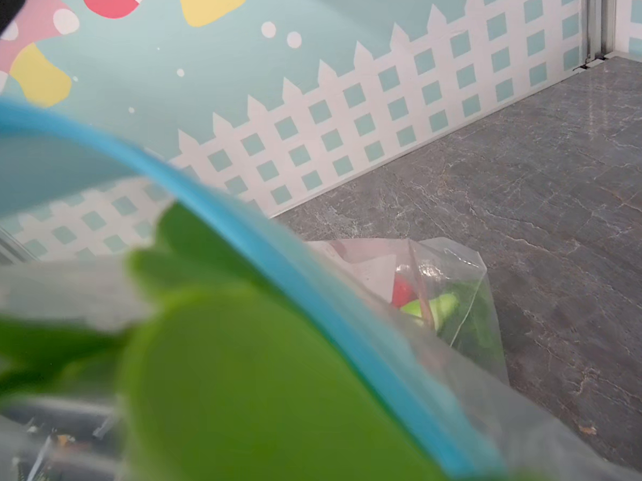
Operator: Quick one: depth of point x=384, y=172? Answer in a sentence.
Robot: Point x=384, y=172 has a depth from the camera of 20.5 inches.
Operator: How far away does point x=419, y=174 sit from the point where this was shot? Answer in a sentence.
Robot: The camera depth at point x=419, y=174 is 18.9 inches.
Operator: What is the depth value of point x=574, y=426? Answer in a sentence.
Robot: Point x=574, y=426 is at a depth of 8.9 inches.
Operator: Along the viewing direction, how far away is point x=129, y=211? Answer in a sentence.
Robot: Seen from the camera, point x=129, y=211 lies at a depth of 25.0 inches.
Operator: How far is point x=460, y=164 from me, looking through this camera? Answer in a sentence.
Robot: The camera depth at point x=460, y=164 is 18.0 inches.
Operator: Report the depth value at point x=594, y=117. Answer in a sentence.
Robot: Point x=594, y=117 has a depth from the camera of 15.9 inches.
